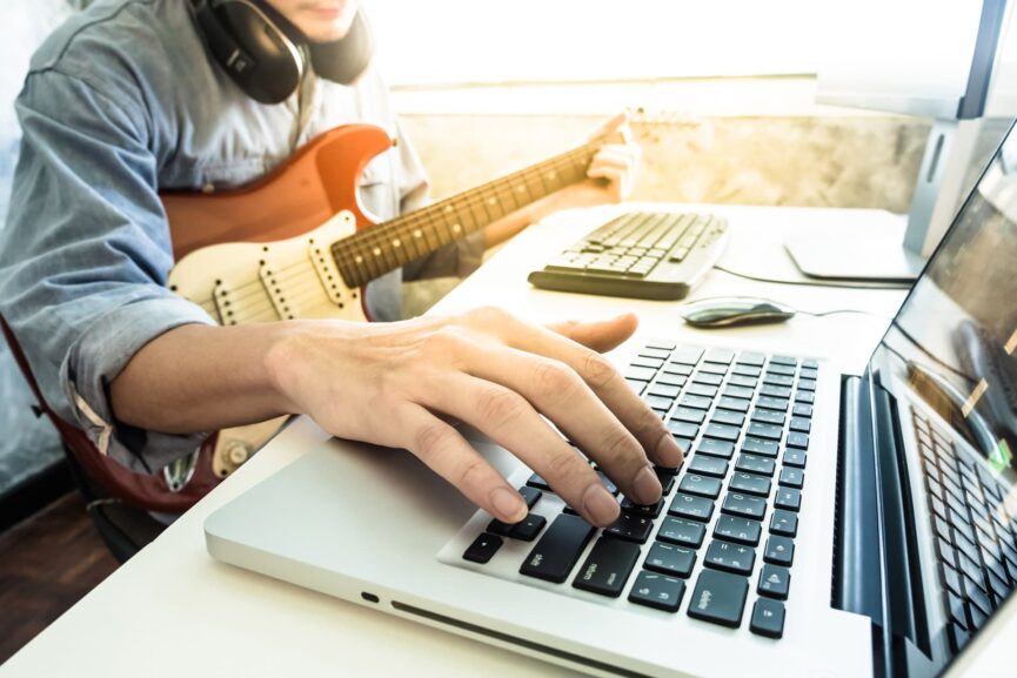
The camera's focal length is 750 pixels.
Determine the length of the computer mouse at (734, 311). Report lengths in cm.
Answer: 11.2 centimetres
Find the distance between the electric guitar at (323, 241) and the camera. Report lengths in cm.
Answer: 94.7 centimetres
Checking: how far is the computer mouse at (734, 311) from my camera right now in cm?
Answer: 71.9 centimetres
